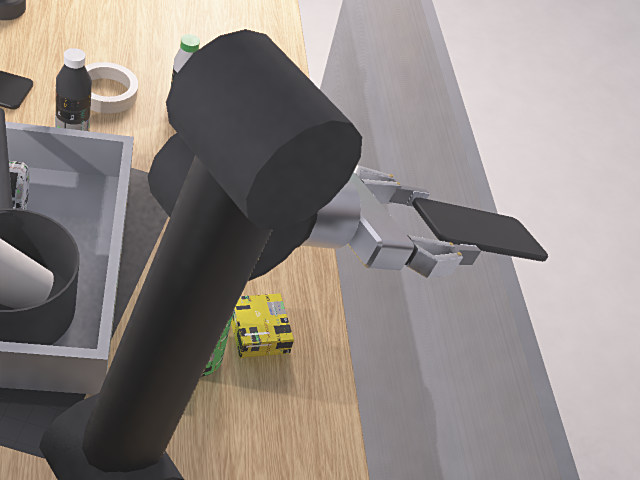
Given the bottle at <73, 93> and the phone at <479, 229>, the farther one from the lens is the bottle.
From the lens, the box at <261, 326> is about 1.31 meters away.
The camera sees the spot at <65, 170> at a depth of 1.47 meters.
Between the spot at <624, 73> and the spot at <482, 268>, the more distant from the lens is the spot at <624, 73>.
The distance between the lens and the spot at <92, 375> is 1.19 meters.
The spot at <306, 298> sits 1.40 meters from the camera.
